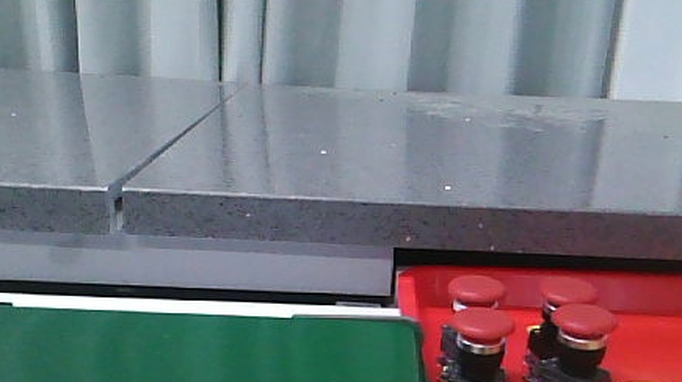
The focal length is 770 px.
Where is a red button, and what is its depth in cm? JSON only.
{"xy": [580, 320], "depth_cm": 46.1}
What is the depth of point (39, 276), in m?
0.65
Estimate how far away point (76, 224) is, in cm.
61.6
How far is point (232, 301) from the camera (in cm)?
66.1
